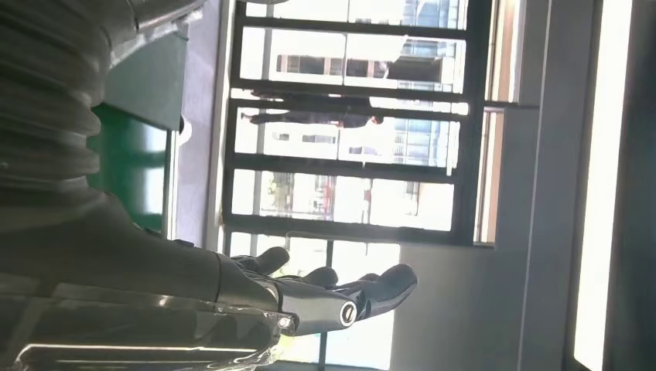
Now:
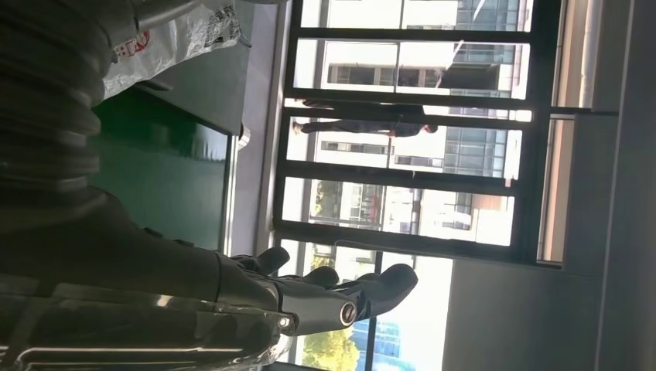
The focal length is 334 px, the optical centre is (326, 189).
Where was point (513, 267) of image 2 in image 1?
[453, 250]
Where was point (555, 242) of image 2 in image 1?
[490, 225]
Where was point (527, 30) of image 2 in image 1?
[463, 28]
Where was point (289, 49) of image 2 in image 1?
[235, 38]
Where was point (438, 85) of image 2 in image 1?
[386, 76]
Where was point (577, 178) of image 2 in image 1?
[508, 166]
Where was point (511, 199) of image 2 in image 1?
[451, 186]
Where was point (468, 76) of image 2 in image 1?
[414, 69]
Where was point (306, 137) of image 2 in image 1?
[256, 128]
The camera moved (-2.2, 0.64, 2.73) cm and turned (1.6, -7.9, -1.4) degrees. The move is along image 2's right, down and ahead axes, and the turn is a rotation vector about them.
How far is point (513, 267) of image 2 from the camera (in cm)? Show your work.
Match in image 1: (453, 250)
Lens distortion: small
Corrected for the turn = (453, 250) rotated by (-1.6, 7.9, 1.4) degrees = (508, 268)
Parallax in x = 508 − 513 = -5 px, too small to triangulate
Estimated depth ≈ 244.8 cm
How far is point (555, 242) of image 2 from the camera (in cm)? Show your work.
Match in image 1: (490, 225)
Lens distortion: small
Corrected for the turn = (490, 225) rotated by (-1.6, 7.9, 1.4) degrees = (551, 243)
Parallax in x = 551 − 555 = -4 px, too small to triangulate
Estimated depth ≈ 242.8 cm
